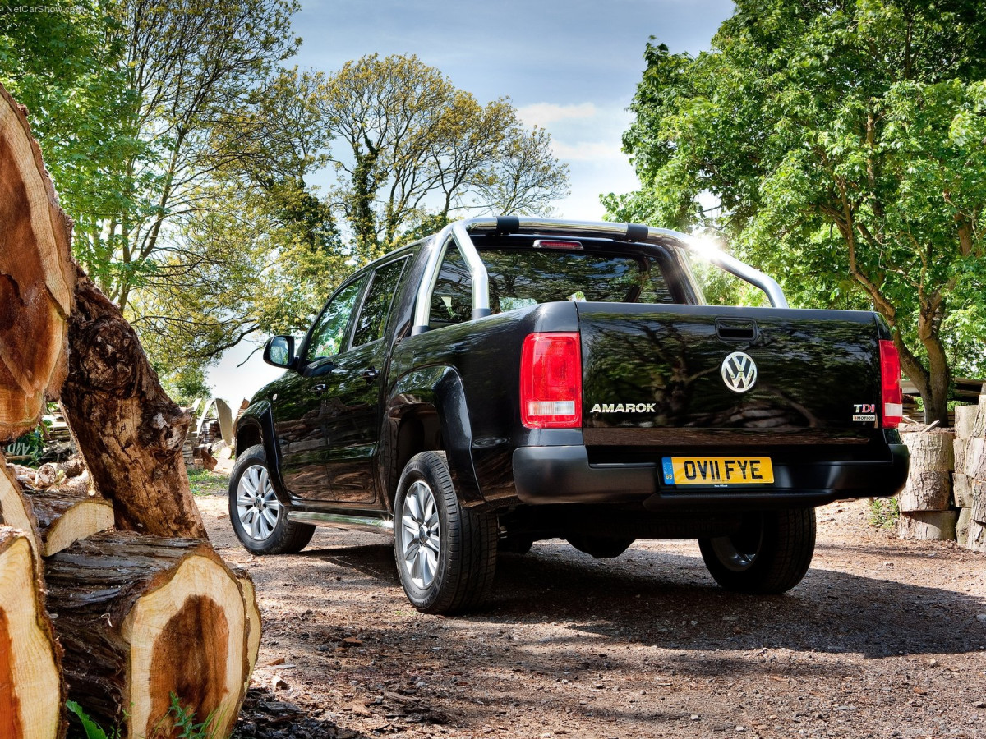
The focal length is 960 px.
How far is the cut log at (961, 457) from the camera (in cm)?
785.9
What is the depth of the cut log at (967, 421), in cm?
788.7
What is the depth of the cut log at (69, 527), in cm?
294.3
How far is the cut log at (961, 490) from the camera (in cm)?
787.5
